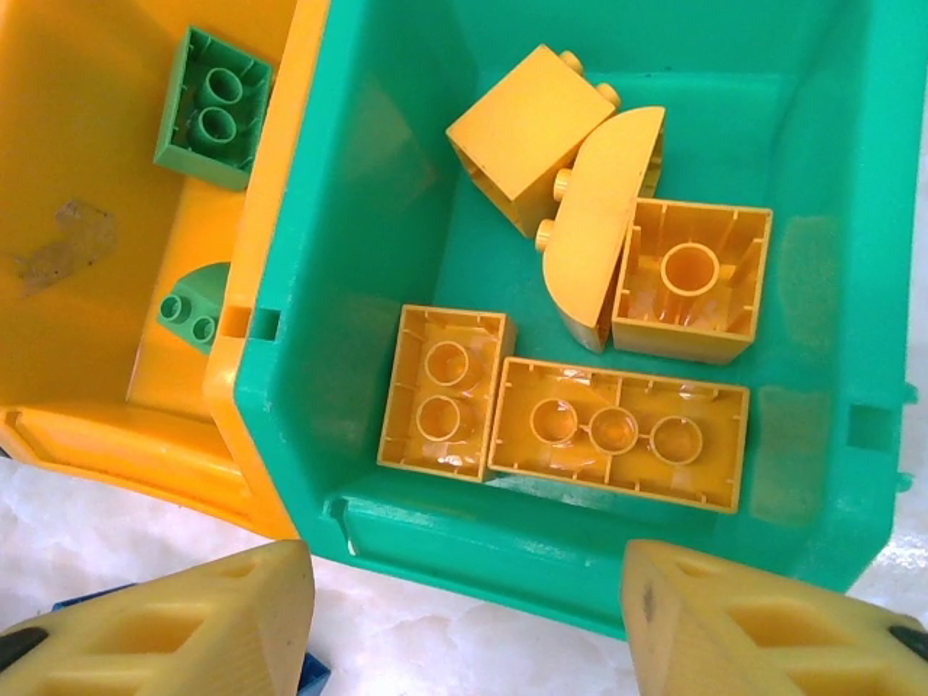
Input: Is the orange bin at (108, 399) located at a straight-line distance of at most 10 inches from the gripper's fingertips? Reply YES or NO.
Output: YES
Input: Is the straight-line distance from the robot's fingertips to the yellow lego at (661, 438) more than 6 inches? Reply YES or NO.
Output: NO
